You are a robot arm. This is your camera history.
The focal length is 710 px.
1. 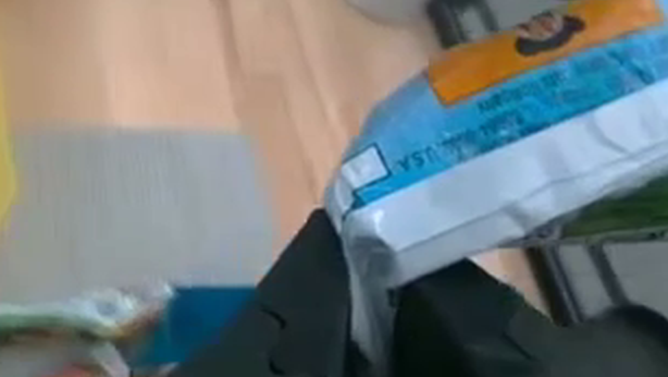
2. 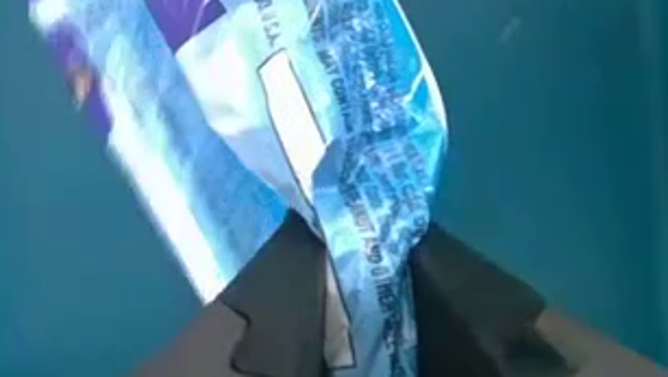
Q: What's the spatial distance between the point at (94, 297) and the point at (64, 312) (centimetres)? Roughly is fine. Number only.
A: 1
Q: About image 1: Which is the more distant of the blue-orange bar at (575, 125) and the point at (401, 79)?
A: point at (401, 79)
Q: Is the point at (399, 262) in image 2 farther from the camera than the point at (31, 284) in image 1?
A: no
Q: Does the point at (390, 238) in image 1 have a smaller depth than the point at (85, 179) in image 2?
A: yes
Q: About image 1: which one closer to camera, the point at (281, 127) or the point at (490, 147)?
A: point at (490, 147)
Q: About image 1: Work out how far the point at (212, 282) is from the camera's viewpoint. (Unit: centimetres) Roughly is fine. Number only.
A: 45
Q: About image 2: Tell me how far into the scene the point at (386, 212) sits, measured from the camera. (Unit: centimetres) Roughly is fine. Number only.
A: 9
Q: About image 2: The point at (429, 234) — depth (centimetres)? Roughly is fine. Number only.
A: 10
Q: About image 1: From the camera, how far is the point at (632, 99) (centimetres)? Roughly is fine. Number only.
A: 8
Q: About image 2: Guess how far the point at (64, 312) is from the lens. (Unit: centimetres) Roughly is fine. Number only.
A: 19
